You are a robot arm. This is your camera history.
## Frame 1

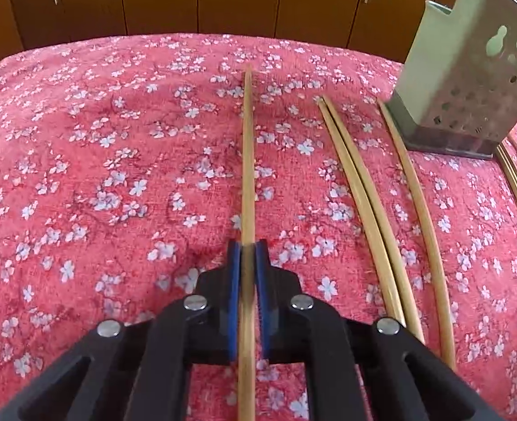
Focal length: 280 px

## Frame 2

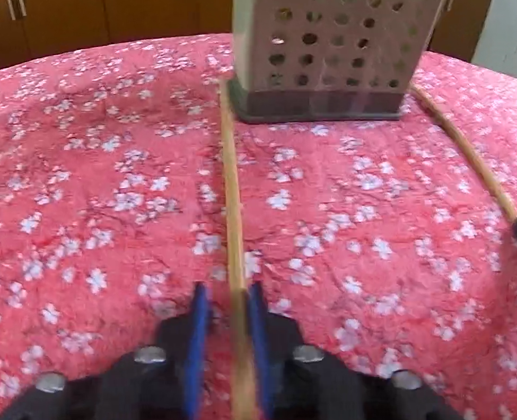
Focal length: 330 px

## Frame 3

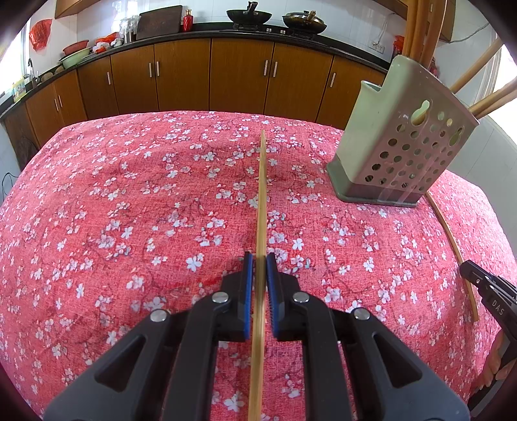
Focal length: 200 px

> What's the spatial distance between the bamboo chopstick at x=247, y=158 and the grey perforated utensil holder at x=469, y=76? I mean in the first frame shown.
It's about 0.161m.
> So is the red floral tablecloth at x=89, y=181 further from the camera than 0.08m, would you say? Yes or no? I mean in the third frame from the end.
Yes
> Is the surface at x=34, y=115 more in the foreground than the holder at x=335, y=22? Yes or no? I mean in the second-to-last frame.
No
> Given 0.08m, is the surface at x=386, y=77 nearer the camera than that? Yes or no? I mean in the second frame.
No
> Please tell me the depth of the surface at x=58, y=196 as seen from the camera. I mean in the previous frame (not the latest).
Somewhere near 0.149m.
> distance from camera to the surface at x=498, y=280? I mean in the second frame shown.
Its depth is about 0.142m.
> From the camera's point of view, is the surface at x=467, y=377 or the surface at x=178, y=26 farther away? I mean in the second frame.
I'd go with the surface at x=178, y=26.
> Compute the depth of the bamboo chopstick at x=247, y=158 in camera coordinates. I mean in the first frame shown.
0.159m, roughly.
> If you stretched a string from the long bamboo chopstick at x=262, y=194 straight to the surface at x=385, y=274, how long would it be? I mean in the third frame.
Around 0.120m, point to point.
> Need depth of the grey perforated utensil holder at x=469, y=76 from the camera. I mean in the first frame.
That's 0.129m.
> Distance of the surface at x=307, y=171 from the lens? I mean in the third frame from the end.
0.162m, roughly.
